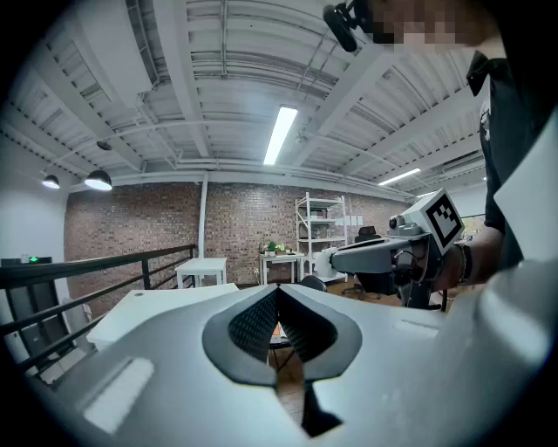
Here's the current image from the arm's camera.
Tell me if pixel (335, 227) is nearer to the camera than 5 metres. (Y/N) -> Y
How far into the scene is pixel (239, 148), counting from the camera? Report lengths in meters. -> roughly 2.60 metres
Depth to pixel (344, 220), please. Report lengths in meters. -> roughly 2.89 metres
If you measured straight from pixel (344, 220) to pixel (193, 161) with a ruler, what would you get? Report lengths in meters. -> roughly 3.49 metres
what depth is pixel (207, 200) at
Report lengths in meters. -> roughly 2.71 metres
